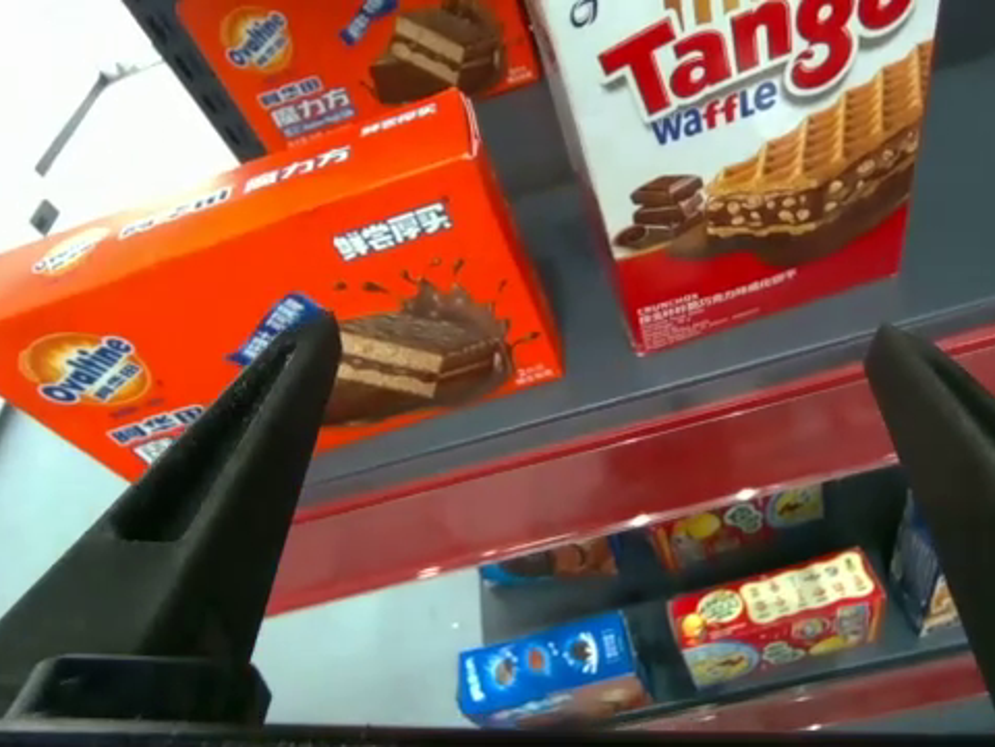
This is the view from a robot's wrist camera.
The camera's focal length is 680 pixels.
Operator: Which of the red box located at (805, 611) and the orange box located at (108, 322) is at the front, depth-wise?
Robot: orange box
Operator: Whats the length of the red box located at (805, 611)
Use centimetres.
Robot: 14.8
